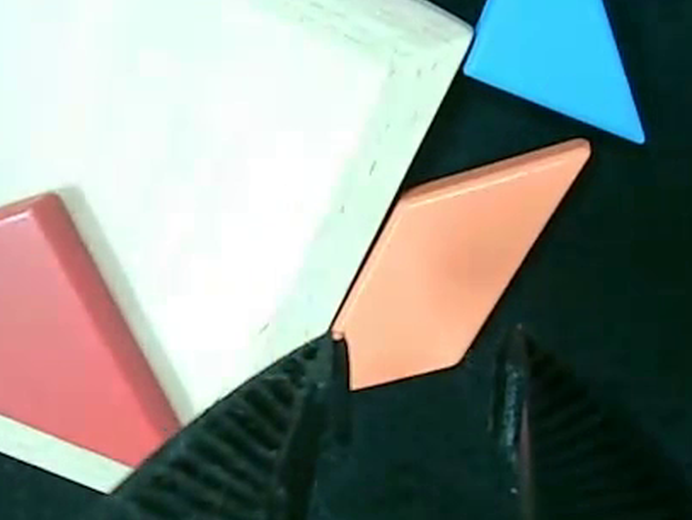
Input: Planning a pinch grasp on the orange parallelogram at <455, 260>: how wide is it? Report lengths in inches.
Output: 1.0 in.
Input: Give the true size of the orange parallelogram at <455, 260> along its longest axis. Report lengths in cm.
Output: 5.5 cm.
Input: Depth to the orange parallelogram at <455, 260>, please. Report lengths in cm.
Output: 14.6 cm.
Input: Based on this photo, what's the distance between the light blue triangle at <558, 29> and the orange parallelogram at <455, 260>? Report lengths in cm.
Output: 4.5 cm.
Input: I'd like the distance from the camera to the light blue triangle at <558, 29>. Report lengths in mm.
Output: 126 mm.
